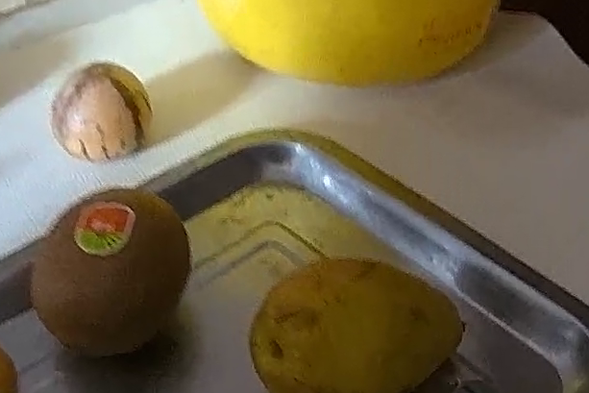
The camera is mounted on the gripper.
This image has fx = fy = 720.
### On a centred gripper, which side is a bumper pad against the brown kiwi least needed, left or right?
right

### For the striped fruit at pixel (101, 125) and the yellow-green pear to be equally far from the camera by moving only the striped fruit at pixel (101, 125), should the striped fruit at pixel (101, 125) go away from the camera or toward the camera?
toward the camera

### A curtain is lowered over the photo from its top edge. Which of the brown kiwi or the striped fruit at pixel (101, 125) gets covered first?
the striped fruit

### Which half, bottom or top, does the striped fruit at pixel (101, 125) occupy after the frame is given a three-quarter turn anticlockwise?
top

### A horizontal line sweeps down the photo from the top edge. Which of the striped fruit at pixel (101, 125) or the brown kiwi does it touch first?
the striped fruit

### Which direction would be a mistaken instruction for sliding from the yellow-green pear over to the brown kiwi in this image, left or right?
right

